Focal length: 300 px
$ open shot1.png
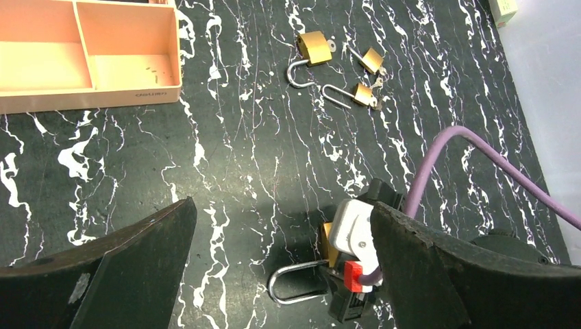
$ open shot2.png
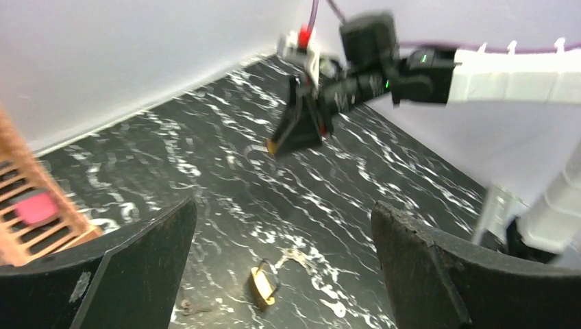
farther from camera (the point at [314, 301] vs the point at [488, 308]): the point at [314, 301]
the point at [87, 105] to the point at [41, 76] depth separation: 4 in
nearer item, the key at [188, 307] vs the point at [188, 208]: the point at [188, 208]
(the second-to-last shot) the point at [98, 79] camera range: 13 in
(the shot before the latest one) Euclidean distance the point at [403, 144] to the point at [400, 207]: 8 in
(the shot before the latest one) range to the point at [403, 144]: 19 in
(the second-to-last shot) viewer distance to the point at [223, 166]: 14 in
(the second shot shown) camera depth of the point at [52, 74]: 19 in
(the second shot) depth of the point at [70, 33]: 18 in
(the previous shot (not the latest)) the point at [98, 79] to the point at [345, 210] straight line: 12 in
